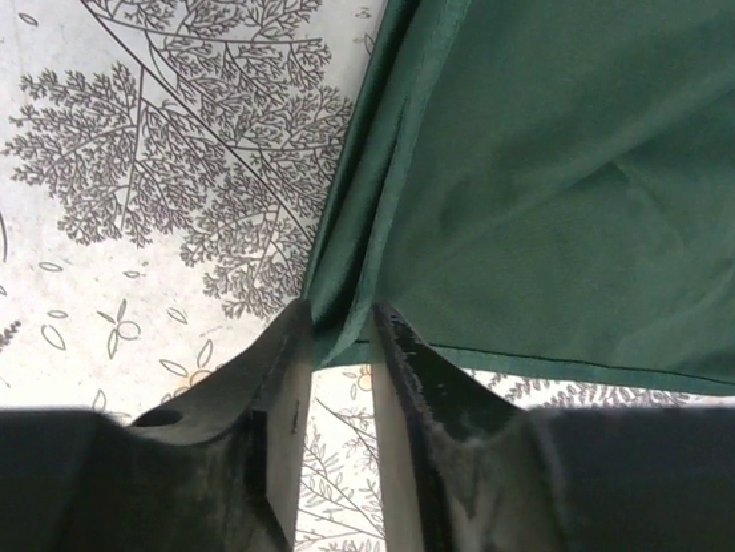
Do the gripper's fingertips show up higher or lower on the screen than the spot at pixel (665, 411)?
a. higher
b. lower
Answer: a
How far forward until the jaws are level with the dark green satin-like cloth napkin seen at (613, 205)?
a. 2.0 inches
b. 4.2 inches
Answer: a
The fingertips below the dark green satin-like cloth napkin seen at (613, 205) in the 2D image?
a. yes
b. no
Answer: a
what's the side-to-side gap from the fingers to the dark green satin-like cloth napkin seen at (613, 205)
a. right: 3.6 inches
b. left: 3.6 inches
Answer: a
